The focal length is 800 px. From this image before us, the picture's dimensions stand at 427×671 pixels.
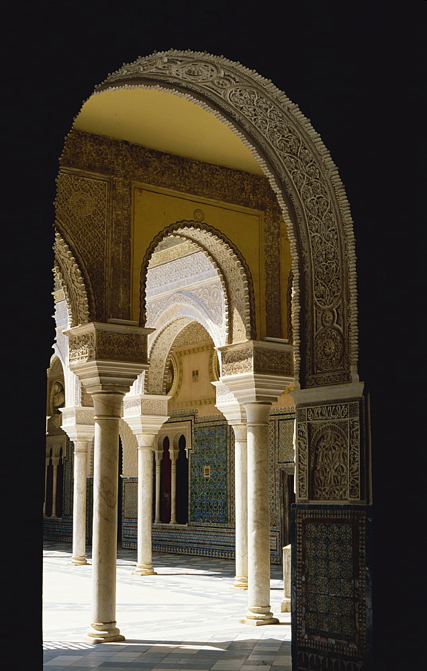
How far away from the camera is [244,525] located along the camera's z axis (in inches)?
358

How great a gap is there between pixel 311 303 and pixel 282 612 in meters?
4.32

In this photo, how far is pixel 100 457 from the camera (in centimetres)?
686

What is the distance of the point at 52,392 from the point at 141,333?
11.3 meters

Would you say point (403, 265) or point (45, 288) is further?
point (403, 265)

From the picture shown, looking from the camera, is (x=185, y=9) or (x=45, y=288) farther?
(x=185, y=9)

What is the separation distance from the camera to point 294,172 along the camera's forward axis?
4.76 meters

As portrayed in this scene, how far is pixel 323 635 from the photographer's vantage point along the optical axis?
4.33 metres

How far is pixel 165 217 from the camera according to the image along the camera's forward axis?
752 cm

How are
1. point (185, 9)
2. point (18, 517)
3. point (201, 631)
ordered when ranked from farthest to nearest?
point (201, 631), point (185, 9), point (18, 517)

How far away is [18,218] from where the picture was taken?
3.01 meters

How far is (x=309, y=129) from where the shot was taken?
451 cm

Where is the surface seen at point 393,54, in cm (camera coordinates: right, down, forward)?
(108, -168, 480)

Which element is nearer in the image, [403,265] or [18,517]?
[18,517]

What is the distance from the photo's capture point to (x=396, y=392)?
175 inches

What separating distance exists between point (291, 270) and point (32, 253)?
5.51 metres

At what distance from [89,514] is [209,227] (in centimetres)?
1142

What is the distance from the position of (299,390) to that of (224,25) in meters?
2.04

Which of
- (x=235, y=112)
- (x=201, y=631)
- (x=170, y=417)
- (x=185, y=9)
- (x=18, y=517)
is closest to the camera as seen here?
(x=18, y=517)

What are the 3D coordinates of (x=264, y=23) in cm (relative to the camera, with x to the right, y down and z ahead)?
(27, -166, 427)

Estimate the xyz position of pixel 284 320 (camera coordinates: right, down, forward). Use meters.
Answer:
(0.71, -0.15, 8.08)

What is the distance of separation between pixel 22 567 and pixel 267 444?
16.1 ft

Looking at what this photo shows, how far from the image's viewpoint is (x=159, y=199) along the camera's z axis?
7492 millimetres
